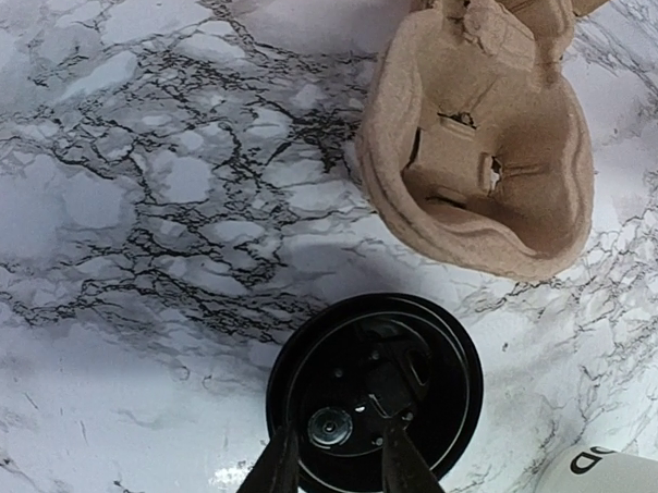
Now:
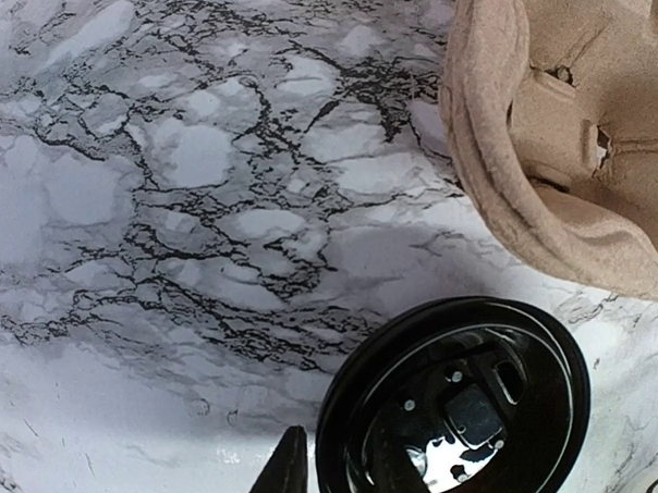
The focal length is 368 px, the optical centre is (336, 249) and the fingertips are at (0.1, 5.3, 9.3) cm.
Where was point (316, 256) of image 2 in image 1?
[272, 255]
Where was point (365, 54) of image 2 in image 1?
[312, 107]
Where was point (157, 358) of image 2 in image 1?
[149, 333]
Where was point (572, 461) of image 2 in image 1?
[473, 427]
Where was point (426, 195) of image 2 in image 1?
[354, 212]
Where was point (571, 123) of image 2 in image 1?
[470, 155]
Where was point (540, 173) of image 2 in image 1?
[441, 194]
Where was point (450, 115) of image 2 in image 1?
[361, 154]
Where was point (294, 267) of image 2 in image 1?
[256, 263]
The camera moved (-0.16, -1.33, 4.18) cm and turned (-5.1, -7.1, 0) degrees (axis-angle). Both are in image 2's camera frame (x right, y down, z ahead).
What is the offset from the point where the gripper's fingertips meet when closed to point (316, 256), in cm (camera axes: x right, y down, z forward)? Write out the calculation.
In image 1: (272, 255)
Lens distortion: small
With the camera's turn undone = (272, 255) rotated by (5.1, 7.1, 0) degrees = (318, 222)
Disparity in y = 222 - 256 = -34 px
Pixels from centre = 222 - 249 = -27 px
Depth = (focal length * move down - pixels from centre * move ahead) / disparity = (368 * (-1.33) - (-27) * 4.18) / (-34) = (-489.44 - (-112.86)) / (-34) = -376.58 / (-34) = 11.1 cm
Right of the camera = (x - centre x) * depth / focal length = (316 - 336) * 11.1 / 368 = -0.6 cm
Down from the camera = (y - centre y) * depth / focal length = (256 - 249) * 11.1 / 368 = 0.2 cm
From the fingertips = (right, down, depth) - fingertips = (-0.6, 0.2, 11.1) - (0.1, 5.3, 9.3) = (-0.7, -5.1, 1.8) cm
Between the fingers? no
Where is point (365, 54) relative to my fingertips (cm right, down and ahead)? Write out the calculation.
In image 1: (312, 107)
Lens distortion: too large to triangulate
Depth ~ 11.5 cm
Right of the camera ~ 1.0 cm
Down from the camera ~ -6.7 cm
From the fingertips = (right, down, depth) - fingertips = (1.0, -6.7, 11.5) - (0.1, 5.3, 9.3) = (0.9, -12.0, 2.2) cm
Between the fingers? no
